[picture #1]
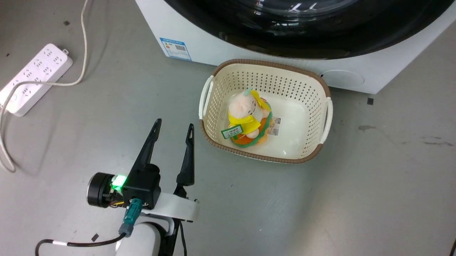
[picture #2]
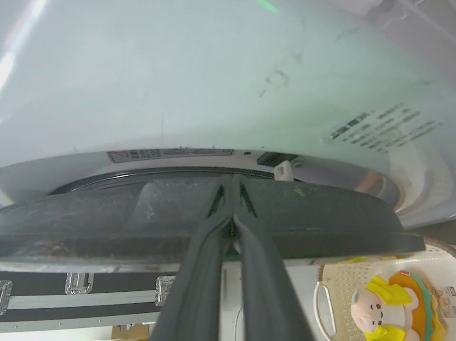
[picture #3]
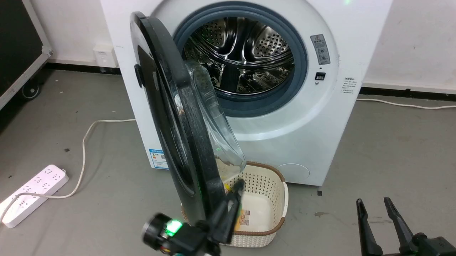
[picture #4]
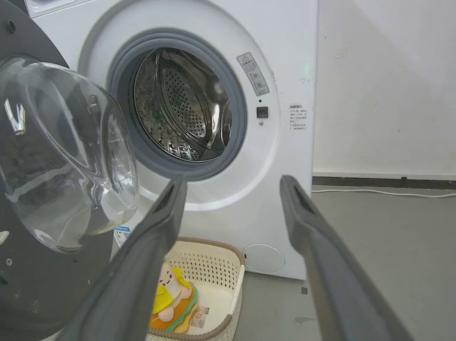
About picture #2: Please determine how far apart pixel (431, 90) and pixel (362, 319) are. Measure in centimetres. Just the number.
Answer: 48.0
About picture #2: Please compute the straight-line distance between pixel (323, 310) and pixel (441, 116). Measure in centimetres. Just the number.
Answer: 54.1
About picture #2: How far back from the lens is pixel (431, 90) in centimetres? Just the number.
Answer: 8.0
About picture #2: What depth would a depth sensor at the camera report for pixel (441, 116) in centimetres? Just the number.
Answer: 9.4
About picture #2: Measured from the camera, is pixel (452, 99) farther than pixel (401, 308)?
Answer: nope
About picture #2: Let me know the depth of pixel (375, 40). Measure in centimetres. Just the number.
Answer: 6.2
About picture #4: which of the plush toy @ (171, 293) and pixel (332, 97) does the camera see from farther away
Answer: pixel (332, 97)
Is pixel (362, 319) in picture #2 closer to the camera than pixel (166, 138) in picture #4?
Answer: yep
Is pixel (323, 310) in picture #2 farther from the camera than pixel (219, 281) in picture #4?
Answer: nope
